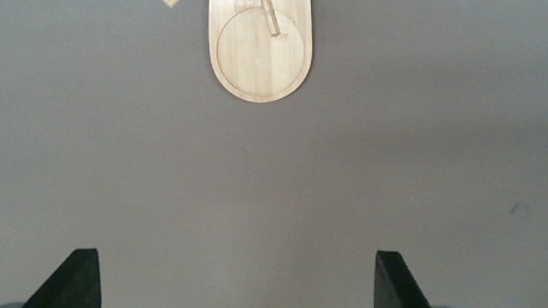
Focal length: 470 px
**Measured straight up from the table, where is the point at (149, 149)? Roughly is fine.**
0 centimetres

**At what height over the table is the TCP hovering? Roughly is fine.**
49 centimetres

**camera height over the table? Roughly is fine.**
64 centimetres

